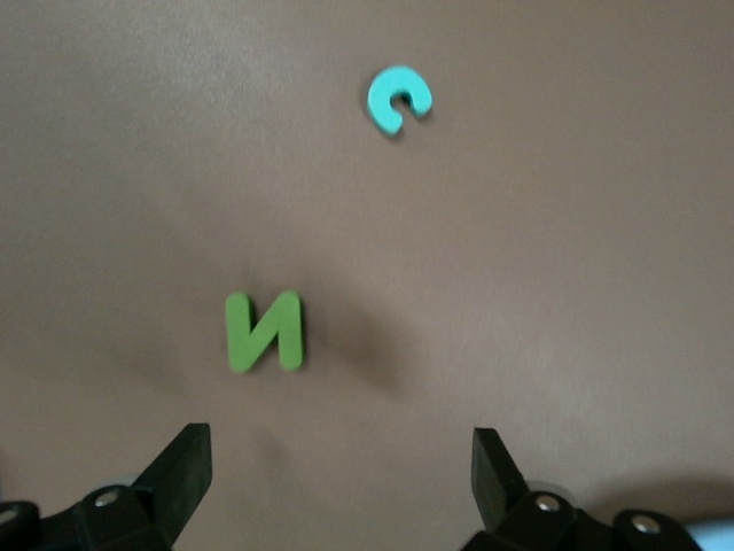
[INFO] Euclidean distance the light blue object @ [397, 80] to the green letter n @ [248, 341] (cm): 12.2
